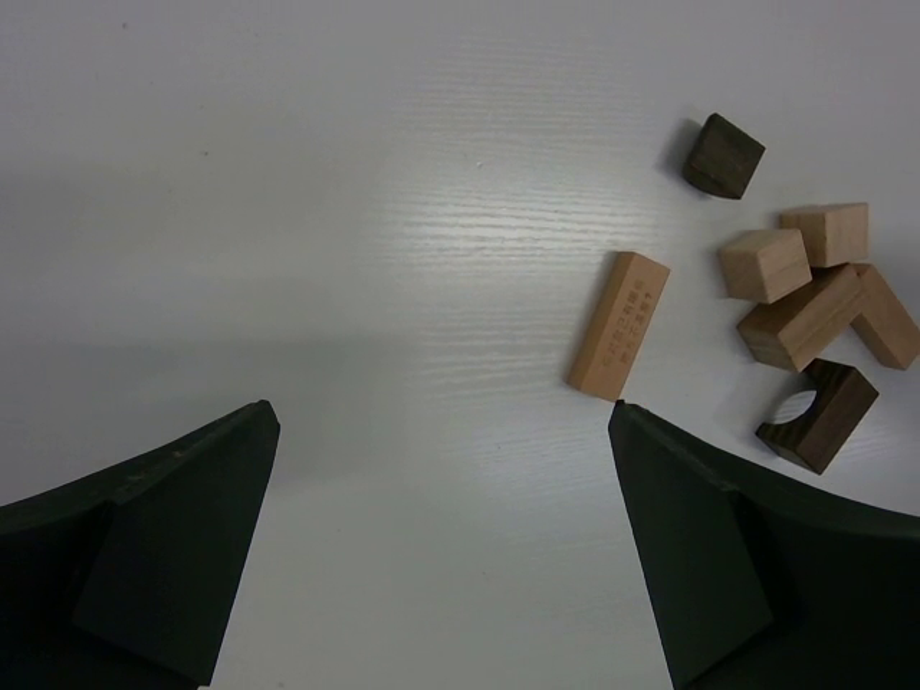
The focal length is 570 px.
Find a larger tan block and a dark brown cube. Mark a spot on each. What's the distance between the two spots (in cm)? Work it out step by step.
Larger tan block: at (627, 302), depth ≈ 28.3 cm
Dark brown cube: at (720, 166), depth ≈ 28.0 cm
Gap across the image ≈ 8.2 cm
Depth gap = 28.3 - 28.0 = 0.3 cm
Distance = sqrt(gap across the image^2 + depth gap^2) = sqrt(8.2^2 + 0.3^2) = 8.2 cm
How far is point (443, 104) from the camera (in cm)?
25.2
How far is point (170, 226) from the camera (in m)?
0.231
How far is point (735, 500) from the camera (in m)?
0.082
